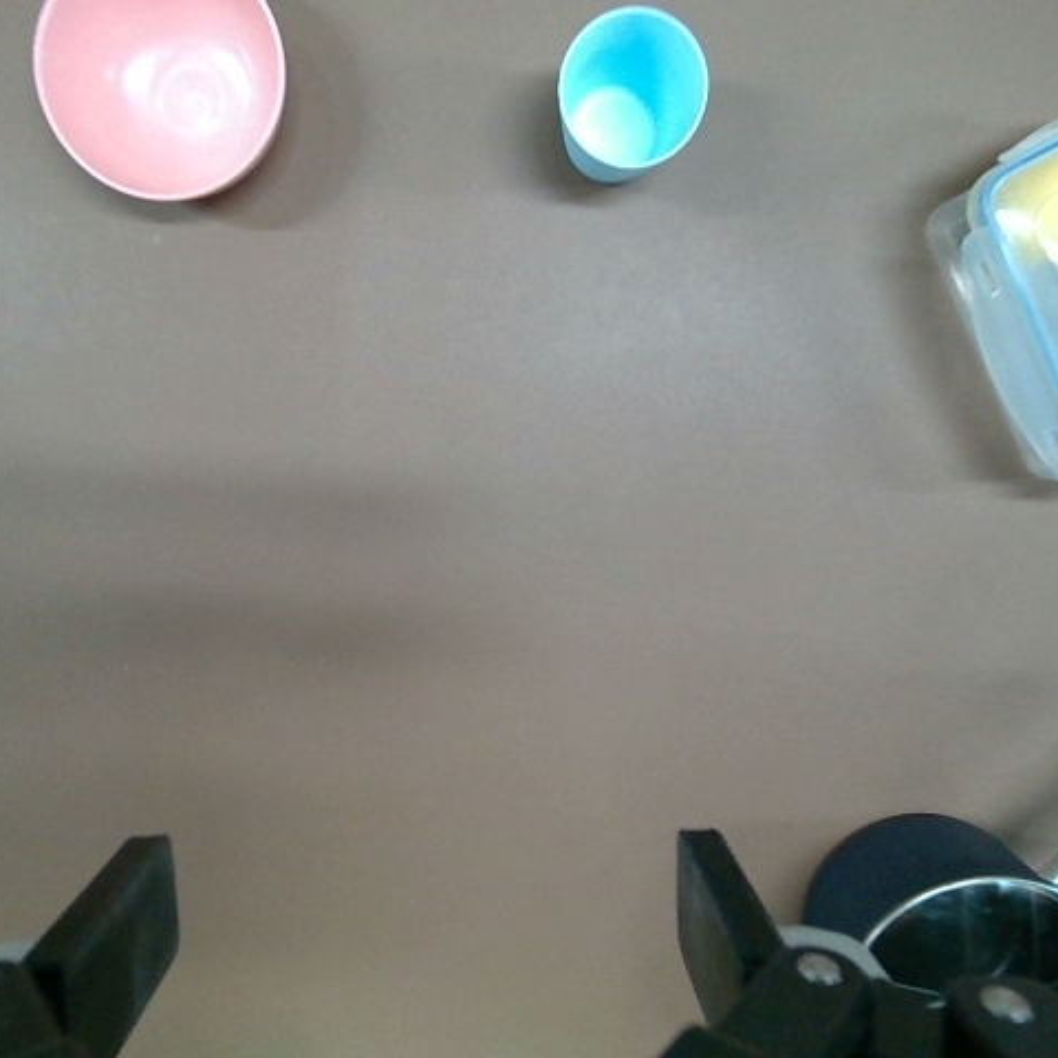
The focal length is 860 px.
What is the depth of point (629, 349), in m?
0.528
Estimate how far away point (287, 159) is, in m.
0.512
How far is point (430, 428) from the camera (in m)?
0.537
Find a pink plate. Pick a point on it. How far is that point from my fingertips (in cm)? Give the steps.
Where the fingertips would meet: pixel (429, 843), depth ~ 16.4 cm
Pink plate: pixel (159, 89), depth ~ 49.8 cm
Ahead = object depth - fingertip depth = 49.8 - 16.4 = 33.4 cm
Right of the fingertips ~ -18.1 cm
Down from the fingertips ~ -32.1 cm
Distance = sqrt(ahead**2 + right**2 + down**2) = sqrt(33.4**2 + (-18.1)**2 + (-32.1)**2) = 49.7 cm
